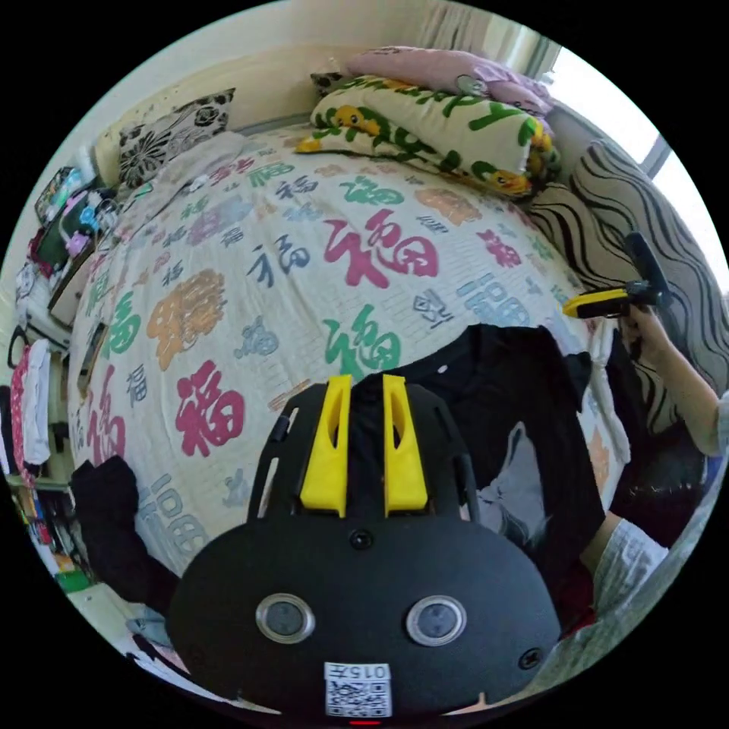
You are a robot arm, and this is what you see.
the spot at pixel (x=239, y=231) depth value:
39.9 centimetres
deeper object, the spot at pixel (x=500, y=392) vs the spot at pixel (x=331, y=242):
the spot at pixel (x=331, y=242)
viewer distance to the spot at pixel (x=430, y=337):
35.3 centimetres
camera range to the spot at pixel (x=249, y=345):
32.3 centimetres
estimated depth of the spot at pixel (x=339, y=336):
33.7 centimetres
